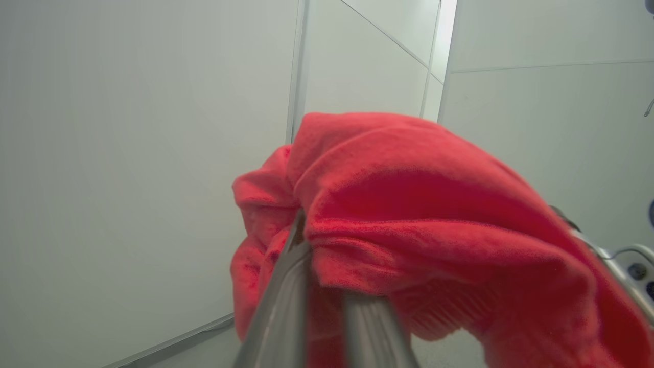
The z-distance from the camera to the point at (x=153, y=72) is 52 cm.
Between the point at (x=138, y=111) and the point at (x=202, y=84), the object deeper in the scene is the point at (x=202, y=84).
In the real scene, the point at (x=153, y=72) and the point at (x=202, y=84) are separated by 11 cm, point to point.
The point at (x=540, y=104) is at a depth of 111 cm.
